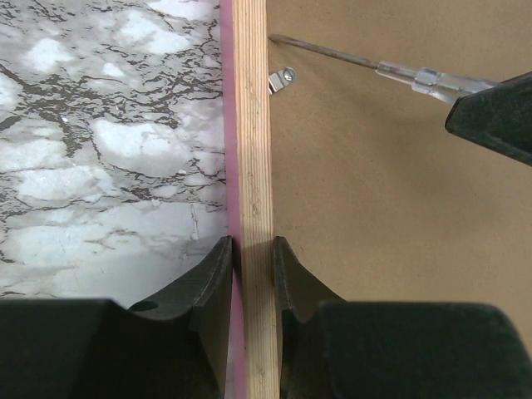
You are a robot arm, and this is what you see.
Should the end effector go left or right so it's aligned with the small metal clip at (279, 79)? right
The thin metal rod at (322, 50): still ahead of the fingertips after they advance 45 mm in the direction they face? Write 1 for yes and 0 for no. 1
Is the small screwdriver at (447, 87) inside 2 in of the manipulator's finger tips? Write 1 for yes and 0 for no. 0
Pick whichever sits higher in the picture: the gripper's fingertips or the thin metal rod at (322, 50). the thin metal rod at (322, 50)
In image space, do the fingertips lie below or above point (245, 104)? below
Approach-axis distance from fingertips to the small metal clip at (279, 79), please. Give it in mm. 61
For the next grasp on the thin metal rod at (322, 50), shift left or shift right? right
